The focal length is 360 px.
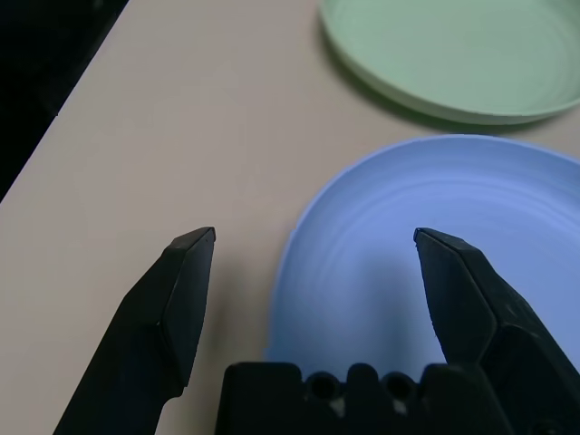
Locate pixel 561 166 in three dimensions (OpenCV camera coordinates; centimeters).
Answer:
(14.1, -2.7, 18.2)

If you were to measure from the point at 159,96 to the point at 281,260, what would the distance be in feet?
0.490

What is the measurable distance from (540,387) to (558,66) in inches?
10.00

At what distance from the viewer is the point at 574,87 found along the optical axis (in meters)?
0.221

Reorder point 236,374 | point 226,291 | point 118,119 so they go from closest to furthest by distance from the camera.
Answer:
point 236,374, point 226,291, point 118,119

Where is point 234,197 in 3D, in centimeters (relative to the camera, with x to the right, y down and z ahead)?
(-2.9, -1.2, 19.5)

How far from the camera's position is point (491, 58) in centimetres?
25.0

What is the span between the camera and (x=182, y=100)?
23.3 centimetres

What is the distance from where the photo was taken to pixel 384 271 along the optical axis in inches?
6.69

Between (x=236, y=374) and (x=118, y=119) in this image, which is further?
(x=118, y=119)

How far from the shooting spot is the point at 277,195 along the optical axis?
195mm

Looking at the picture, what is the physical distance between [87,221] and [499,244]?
0.213 metres

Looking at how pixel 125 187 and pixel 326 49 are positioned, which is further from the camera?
pixel 326 49

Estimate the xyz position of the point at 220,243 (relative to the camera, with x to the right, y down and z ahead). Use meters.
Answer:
(-0.034, 0.012, 0.181)

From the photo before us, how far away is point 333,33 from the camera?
0.233 meters

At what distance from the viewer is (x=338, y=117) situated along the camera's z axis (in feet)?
0.739

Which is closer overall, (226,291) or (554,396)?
(554,396)

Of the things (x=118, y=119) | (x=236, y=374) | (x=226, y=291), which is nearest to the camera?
(x=236, y=374)

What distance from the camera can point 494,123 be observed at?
209 millimetres

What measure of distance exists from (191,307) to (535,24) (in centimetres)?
32.1

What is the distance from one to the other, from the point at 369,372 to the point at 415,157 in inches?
5.69

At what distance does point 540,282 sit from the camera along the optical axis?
16.8 centimetres

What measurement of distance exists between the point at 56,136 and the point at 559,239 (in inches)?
11.37
